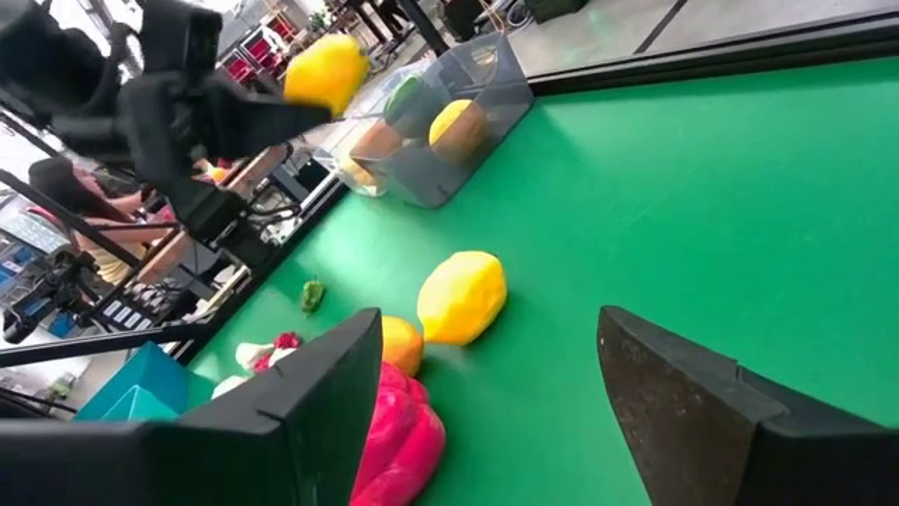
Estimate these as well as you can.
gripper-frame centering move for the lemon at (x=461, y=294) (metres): left 0.002, down 0.079
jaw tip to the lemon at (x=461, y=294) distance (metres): 0.198
